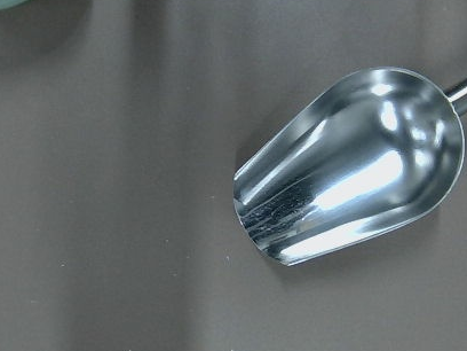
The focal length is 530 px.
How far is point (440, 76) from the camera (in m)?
0.363
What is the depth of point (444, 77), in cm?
36.3
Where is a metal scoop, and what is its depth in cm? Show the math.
Location: (354, 163)
Edge pixels: (382, 69), (458, 174)
Span in pixels = √((458 - 382)² + (174 - 69)²) = 130 px
Real span ≈ 8.0 cm
Depth = focal length · real span / span in pixels = 530 · 8.0 / 130 = 32.6 cm
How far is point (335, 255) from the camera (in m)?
0.362
